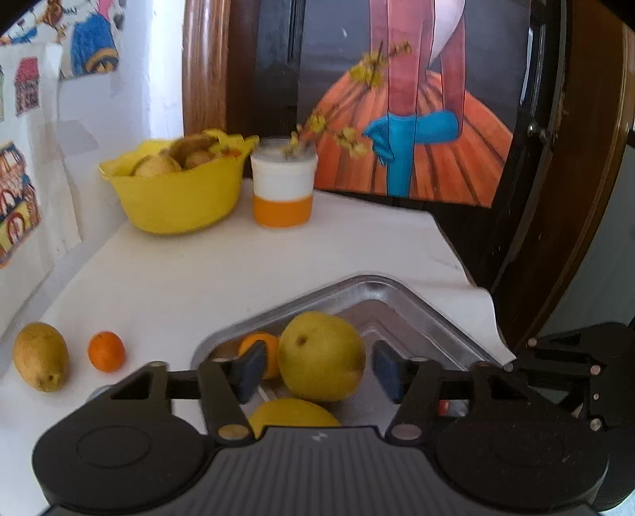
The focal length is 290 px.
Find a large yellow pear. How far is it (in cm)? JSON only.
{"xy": [320, 351], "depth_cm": 13.2}
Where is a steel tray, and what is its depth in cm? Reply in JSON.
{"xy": [378, 305], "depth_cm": 26.9}
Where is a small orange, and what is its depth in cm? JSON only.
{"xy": [106, 351], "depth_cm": 17.7}
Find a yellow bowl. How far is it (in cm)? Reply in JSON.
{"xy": [190, 199], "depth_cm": 30.4}
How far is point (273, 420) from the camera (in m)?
0.133
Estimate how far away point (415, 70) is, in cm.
53.5
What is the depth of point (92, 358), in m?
0.172
